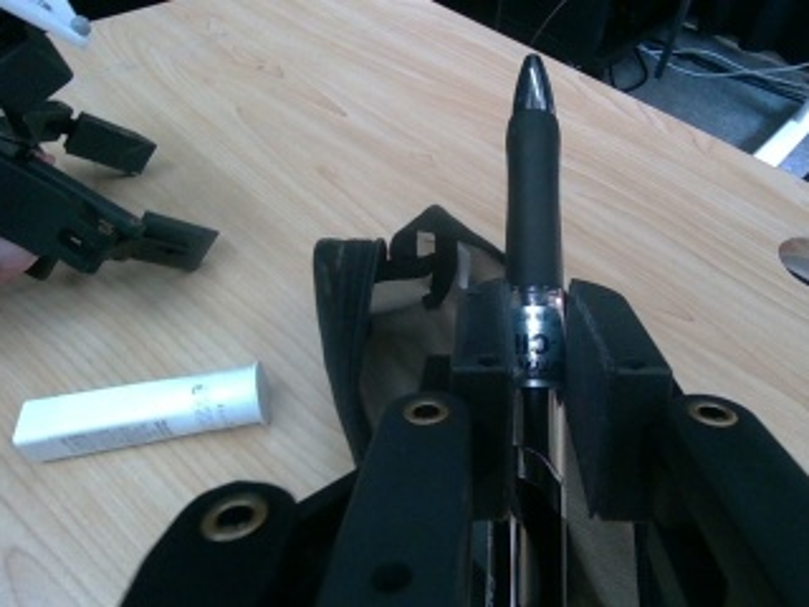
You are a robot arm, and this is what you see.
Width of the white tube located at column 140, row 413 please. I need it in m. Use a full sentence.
The white tube located at column 140, row 413 measures 0.023m across.
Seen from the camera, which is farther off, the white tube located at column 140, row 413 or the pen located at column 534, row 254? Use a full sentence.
Measured from the camera, the farther of the white tube located at column 140, row 413 and the pen located at column 534, row 254 is the white tube.
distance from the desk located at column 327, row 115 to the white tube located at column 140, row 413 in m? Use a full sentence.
The segment joining the desk located at column 327, row 115 and the white tube located at column 140, row 413 has a length of 0.255m.
